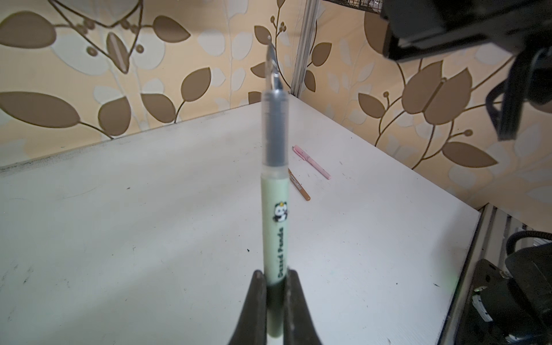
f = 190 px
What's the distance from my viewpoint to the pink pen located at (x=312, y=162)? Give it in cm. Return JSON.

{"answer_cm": 52}

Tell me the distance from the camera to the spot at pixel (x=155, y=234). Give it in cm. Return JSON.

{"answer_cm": 34}

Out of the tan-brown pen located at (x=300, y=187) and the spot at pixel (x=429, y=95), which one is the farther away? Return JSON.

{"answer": "spot at pixel (x=429, y=95)"}

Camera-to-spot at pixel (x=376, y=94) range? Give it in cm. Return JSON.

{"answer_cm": 64}

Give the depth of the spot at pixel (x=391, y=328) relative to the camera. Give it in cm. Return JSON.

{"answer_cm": 29}

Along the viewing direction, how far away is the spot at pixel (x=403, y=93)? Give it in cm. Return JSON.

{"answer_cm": 58}

